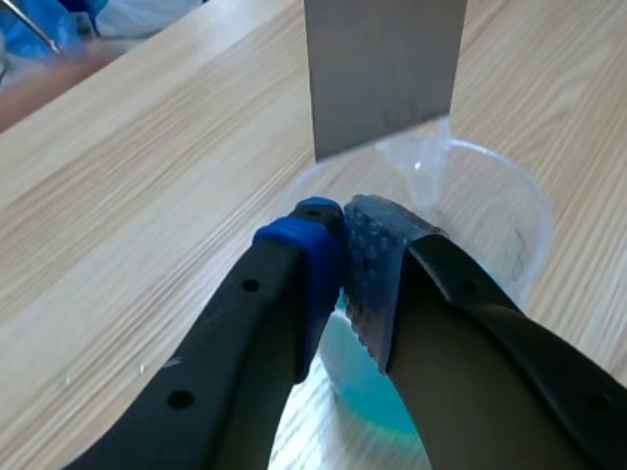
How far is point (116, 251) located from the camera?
32.1 cm

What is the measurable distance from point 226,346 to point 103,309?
0.245 m

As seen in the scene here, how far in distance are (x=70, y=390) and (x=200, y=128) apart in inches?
7.51

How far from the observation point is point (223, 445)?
0.059 metres

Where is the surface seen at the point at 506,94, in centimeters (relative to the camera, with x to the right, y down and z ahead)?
(12.6, -9.2, 37.9)

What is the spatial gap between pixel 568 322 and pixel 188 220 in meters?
0.202

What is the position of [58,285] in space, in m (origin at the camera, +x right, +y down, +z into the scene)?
(-0.136, 0.027, 0.308)

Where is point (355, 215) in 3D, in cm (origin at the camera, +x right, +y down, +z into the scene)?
(0.8, -0.4, 11.2)

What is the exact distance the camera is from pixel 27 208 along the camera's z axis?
0.351 meters

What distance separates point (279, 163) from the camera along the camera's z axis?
1.166 ft

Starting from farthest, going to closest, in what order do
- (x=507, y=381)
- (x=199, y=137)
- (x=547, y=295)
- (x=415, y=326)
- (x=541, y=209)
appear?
(x=199, y=137) → (x=547, y=295) → (x=541, y=209) → (x=415, y=326) → (x=507, y=381)

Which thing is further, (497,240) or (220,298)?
(497,240)

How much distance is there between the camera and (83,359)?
0.277 m

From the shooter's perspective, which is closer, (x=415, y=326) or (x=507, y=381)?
(x=507, y=381)

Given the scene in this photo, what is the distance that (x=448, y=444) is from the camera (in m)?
0.086

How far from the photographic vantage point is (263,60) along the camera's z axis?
1.435 ft

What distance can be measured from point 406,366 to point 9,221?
1.043 ft

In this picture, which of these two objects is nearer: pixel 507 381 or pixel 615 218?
pixel 507 381

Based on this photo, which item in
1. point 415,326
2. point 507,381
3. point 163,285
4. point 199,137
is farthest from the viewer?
point 199,137

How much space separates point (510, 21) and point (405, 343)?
1.339 feet

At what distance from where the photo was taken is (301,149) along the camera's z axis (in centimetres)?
36.3

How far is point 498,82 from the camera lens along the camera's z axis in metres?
0.389

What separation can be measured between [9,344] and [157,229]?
0.095 meters
